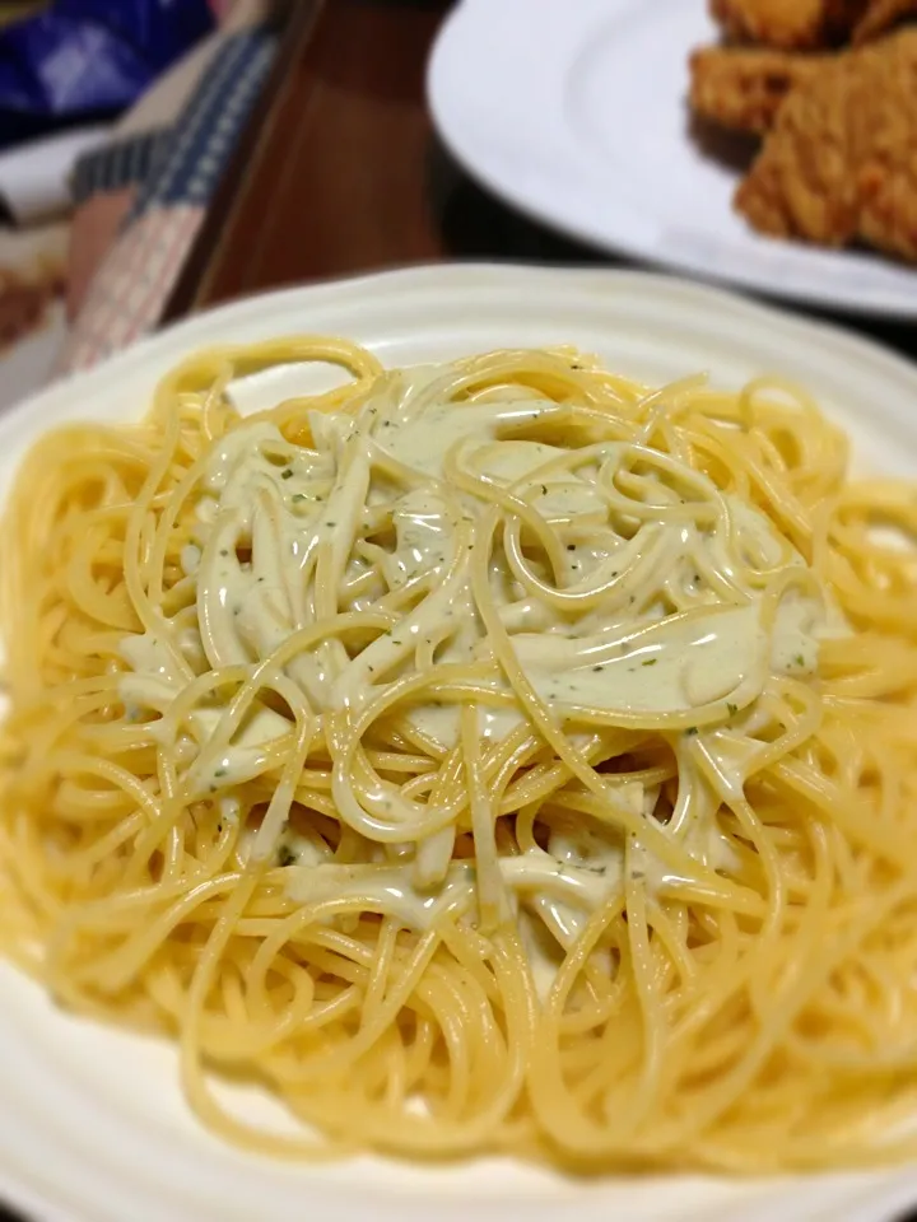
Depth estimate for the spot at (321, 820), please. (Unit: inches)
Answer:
About 12 inches.
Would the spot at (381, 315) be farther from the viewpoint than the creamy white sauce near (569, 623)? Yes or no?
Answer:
Yes.
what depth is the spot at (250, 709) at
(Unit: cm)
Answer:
About 29 centimetres.
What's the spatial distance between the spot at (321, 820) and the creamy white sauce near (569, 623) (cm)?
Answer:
About 6 centimetres.
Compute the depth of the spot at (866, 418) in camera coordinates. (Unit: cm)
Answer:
About 34 centimetres.
